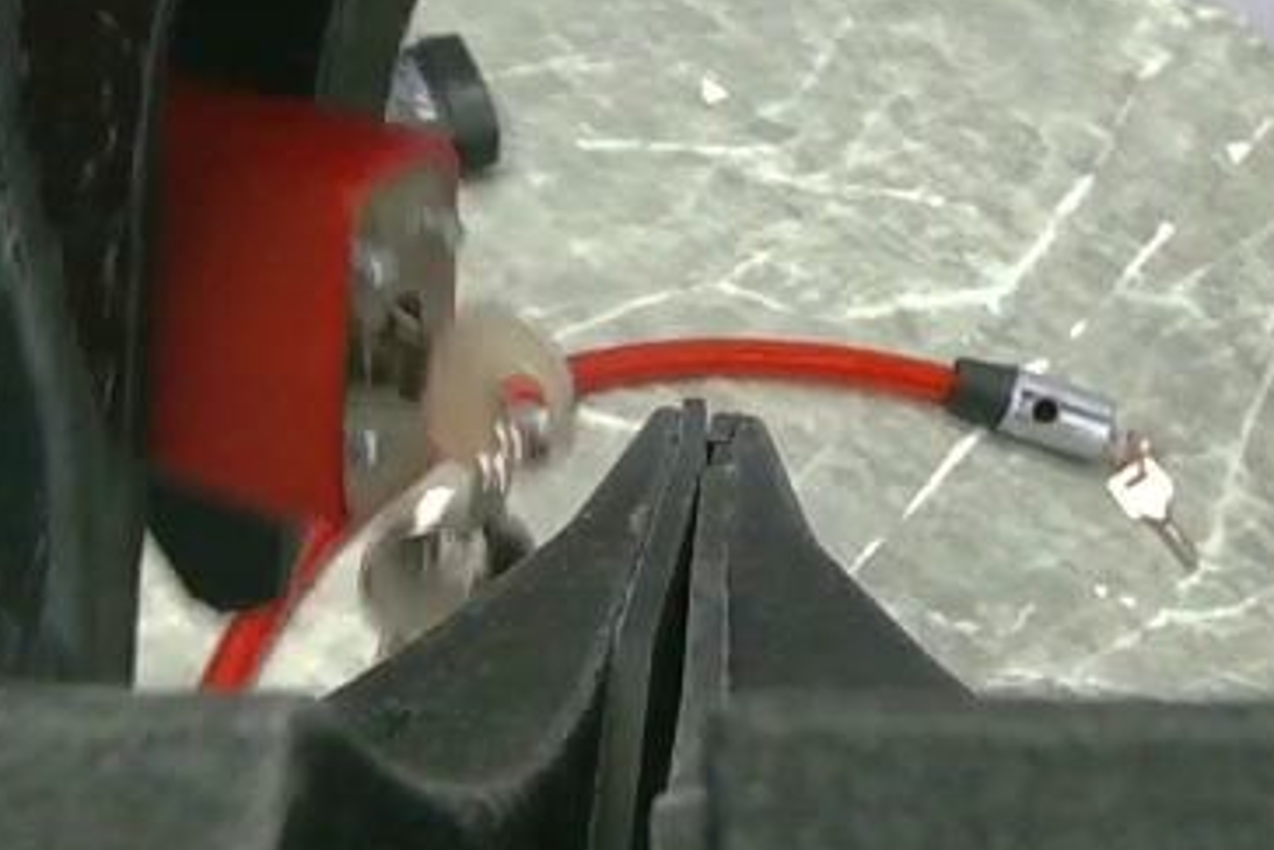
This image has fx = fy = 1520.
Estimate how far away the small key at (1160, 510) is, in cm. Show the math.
Actual span ~ 4.4 cm
Edge pixels: (1123, 464), (1200, 559)
Apparent span = sqrt((1200 - 1123)**2 + (559 - 464)**2) = 122 px
Distance from the camera = focal length * actual span / apparent span = 1520 * 4.4 / 122 = 54.8 cm
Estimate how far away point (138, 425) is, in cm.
12.8
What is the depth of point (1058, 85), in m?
0.710
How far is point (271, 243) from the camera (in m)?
0.121
